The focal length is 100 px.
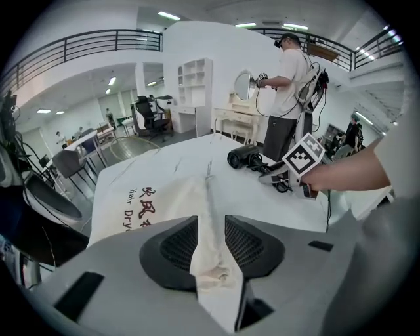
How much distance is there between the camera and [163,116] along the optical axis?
2.644m

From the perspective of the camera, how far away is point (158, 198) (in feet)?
0.607

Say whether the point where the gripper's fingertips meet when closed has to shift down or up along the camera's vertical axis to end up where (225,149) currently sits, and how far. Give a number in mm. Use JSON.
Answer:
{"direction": "up", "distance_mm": 144}

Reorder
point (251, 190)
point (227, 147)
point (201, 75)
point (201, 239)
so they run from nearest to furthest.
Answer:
point (201, 239), point (251, 190), point (227, 147), point (201, 75)

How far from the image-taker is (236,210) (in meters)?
0.240

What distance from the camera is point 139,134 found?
263.9 cm

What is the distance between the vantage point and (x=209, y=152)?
44.9 centimetres

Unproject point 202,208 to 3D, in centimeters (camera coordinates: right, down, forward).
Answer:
(-1.6, 8.3, 19.2)

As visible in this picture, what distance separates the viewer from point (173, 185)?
219mm

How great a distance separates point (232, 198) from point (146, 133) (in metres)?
3.164

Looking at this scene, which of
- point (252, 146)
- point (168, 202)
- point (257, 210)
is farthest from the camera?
point (252, 146)

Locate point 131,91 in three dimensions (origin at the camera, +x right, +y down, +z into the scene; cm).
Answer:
(-555.5, -541.1, 487.5)

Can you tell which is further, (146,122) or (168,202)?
(146,122)

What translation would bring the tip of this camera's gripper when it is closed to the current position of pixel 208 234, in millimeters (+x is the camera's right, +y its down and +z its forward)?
(-12, 62, 41)

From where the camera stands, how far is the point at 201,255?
0.422 ft

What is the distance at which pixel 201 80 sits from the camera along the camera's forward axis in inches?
78.56

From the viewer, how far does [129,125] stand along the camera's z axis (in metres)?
2.688

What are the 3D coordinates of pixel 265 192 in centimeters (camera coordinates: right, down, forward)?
(17.4, 7.9, 28.5)

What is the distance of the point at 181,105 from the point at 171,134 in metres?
0.976

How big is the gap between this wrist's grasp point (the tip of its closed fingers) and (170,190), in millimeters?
137

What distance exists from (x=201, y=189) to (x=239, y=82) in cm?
247.1

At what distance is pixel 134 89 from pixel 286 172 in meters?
9.232

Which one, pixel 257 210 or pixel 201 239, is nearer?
pixel 201 239

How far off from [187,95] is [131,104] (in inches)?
63.96

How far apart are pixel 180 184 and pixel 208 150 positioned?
276mm

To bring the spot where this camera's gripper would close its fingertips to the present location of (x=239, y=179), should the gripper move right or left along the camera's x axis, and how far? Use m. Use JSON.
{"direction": "right", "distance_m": 0.092}

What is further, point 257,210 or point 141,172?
point 141,172
